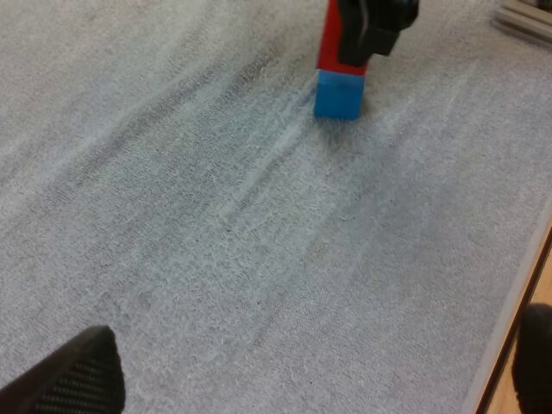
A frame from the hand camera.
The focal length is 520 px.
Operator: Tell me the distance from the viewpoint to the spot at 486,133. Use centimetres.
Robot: 45 centimetres from the camera.
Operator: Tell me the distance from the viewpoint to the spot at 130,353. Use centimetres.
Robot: 36 centimetres from the camera.
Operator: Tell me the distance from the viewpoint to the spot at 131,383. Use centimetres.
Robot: 34 centimetres from the camera.
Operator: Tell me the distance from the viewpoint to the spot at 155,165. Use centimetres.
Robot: 43 centimetres from the camera.
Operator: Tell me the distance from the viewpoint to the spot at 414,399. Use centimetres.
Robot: 34 centimetres from the camera.
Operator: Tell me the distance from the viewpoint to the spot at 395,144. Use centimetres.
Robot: 45 centimetres from the camera.
